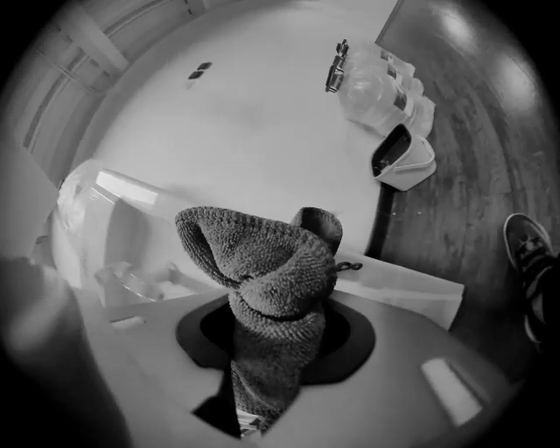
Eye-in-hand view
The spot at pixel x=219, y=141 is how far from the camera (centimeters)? I'd estimate 48.1 cm.
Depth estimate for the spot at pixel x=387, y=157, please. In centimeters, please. The depth is 47.1 cm.
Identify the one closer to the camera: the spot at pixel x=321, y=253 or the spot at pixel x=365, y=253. the spot at pixel x=321, y=253
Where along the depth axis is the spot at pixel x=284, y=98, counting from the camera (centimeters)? Roughly 50.2 cm.
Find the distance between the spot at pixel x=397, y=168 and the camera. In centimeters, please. Around 36.3 cm.
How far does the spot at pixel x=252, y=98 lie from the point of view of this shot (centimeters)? 49.5 cm from the camera.
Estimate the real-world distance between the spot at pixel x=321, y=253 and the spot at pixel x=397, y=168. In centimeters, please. Best guess: 55.3 cm.
